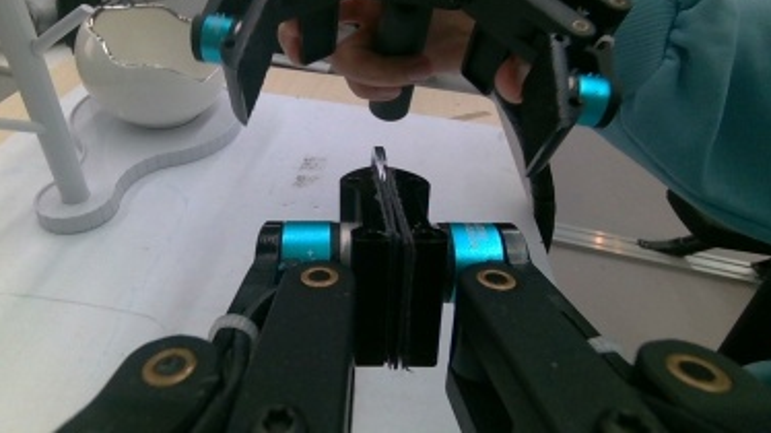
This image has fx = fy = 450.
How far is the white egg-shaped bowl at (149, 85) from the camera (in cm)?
39.5
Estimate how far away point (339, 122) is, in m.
0.51
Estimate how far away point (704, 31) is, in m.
0.23
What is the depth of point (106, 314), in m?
0.29
